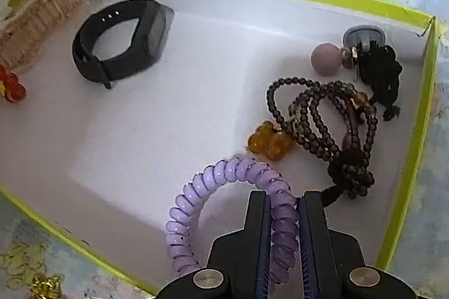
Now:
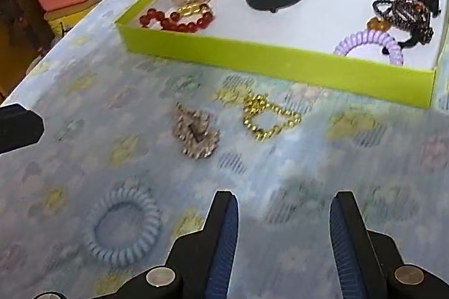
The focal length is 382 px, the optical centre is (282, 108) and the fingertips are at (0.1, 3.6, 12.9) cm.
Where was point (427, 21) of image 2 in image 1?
[366, 142]
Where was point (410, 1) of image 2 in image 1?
[343, 84]
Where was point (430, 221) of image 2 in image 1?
out of view
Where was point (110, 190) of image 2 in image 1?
out of view
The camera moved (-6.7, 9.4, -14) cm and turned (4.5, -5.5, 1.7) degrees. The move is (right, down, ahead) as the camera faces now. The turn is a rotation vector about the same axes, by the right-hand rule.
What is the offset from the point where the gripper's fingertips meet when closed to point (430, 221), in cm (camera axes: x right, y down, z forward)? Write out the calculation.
Same point in image 1: out of view, so can't triangulate
Depth ~ 18.5 cm
Right of the camera ~ 7.8 cm
Down from the camera ~ 6.0 cm
Offset = (right, down, depth) - fingertips = (7.8, 6.0, 18.5) - (0.1, 3.6, 12.9) = (7.7, 2.4, 5.6) cm
Is that point where the fingertips would close? no
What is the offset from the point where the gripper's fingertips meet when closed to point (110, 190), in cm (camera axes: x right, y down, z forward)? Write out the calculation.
Same point in image 1: out of view, so can't triangulate
Depth ~ 23.2 cm
Right of the camera ~ -11.4 cm
Down from the camera ~ 5.5 cm
Offset = (right, down, depth) - fingertips = (-11.4, 5.5, 23.2) - (0.1, 3.6, 12.9) = (-11.5, 1.9, 10.3) cm
Is that point where the fingertips would close? no
